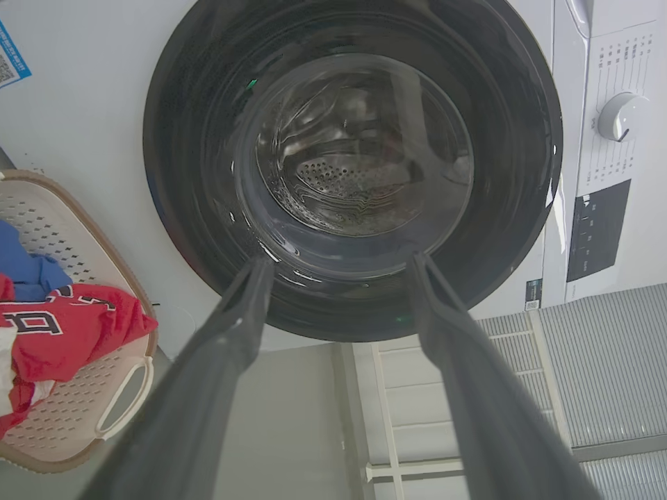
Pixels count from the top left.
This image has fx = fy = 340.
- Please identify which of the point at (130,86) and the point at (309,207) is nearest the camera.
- the point at (130,86)
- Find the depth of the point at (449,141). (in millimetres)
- 412 mm
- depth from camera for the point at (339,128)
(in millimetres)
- 451 mm
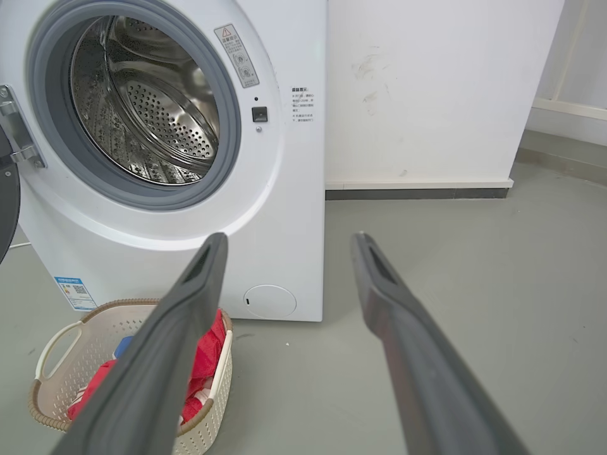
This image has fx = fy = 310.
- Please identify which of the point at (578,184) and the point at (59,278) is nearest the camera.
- the point at (59,278)
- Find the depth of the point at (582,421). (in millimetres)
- 549 mm
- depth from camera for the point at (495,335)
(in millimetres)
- 699 mm
